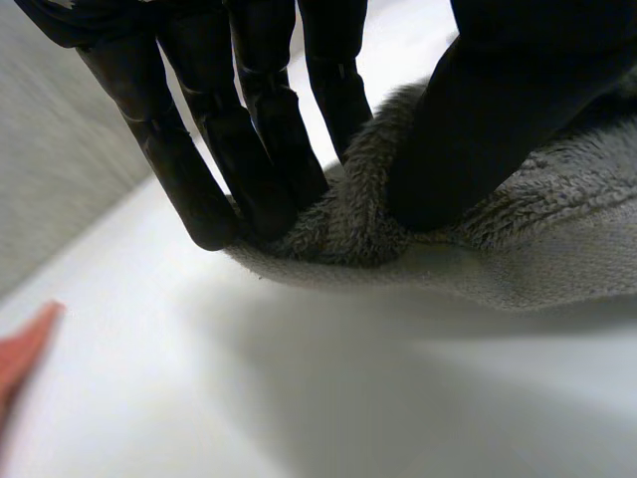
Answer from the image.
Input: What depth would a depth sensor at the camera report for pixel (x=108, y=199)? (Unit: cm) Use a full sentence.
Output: The distance between the camera and pixel (x=108, y=199) comes out to 52.0 cm.
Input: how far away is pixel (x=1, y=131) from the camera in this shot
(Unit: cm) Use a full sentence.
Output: Pixel (x=1, y=131) is at a depth of 44.1 cm.
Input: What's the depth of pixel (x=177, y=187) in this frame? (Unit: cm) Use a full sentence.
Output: The distance between the lens and pixel (x=177, y=187) is 12.1 cm.
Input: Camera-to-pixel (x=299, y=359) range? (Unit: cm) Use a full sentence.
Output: In this image, the depth of pixel (x=299, y=359) is roughly 13.9 cm.
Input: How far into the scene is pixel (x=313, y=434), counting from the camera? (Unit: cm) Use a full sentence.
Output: The distance between the camera and pixel (x=313, y=434) comes out to 11.4 cm.
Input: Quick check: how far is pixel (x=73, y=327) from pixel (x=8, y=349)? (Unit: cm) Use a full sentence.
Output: The 3D distance between pixel (x=73, y=327) and pixel (x=8, y=349) comes to 4.9 cm.
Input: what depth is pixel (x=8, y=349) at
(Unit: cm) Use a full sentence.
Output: Measured from the camera, pixel (x=8, y=349) is 26.7 cm away.
